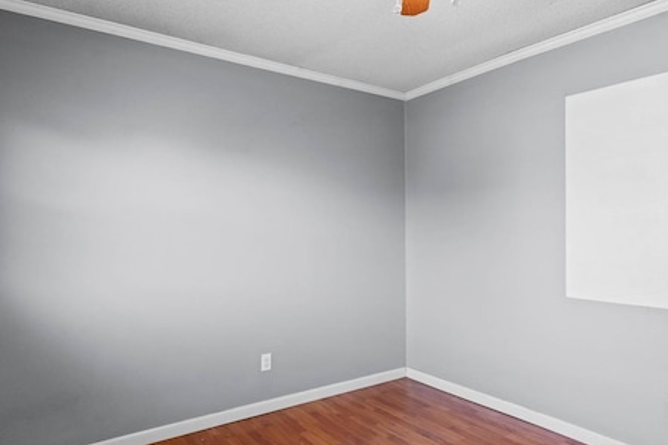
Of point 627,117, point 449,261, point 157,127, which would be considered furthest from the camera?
point 449,261

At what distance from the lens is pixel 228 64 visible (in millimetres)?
3431

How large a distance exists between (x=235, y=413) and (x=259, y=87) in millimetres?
2362

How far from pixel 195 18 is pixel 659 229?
295 cm

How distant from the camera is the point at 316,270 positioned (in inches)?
149

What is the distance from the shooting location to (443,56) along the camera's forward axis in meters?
3.37

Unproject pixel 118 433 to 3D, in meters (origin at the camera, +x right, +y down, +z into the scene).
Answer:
(-1.30, 1.28, 3.00)

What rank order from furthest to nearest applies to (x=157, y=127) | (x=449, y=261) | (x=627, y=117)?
(x=449, y=261), (x=157, y=127), (x=627, y=117)

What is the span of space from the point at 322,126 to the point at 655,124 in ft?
7.72

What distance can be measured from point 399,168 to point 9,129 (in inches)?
112

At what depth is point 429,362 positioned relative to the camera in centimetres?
402

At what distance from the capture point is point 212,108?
3352 millimetres

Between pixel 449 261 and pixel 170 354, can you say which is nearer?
pixel 170 354

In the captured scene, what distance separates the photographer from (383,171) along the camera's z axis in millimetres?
4178

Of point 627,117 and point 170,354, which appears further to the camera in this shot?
point 170,354

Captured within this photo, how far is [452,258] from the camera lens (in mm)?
3789

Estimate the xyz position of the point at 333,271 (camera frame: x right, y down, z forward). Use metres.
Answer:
(0.00, 0.40, 3.87)

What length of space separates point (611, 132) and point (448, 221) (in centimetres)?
146

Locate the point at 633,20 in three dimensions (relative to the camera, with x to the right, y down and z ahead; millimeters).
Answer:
(1752, -1178, 2581)

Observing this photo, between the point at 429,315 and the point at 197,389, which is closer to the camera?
the point at 197,389

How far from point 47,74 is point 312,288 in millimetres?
2207

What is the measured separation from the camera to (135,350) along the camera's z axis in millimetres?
3056

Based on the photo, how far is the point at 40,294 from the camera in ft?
9.12
